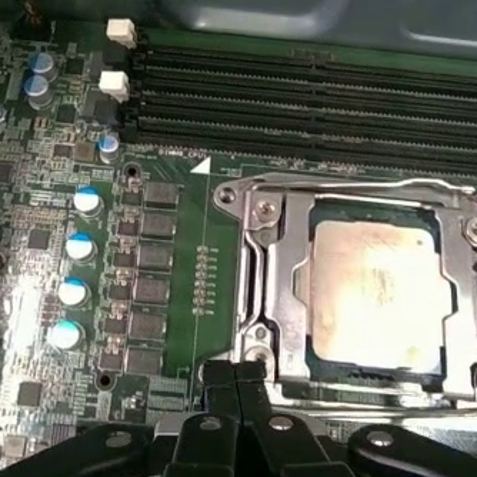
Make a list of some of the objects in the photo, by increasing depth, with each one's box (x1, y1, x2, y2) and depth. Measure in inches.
metal screw: [106, 433, 131, 448]; 4.2 in
metal screw: [367, 430, 394, 447]; 4.3 in
metal screw: [268, 416, 294, 431]; 4.6 in
blue silver capacitor: [23, 74, 53, 110]; 7.4 in
blue silver capacitor: [29, 53, 59, 83]; 7.5 in

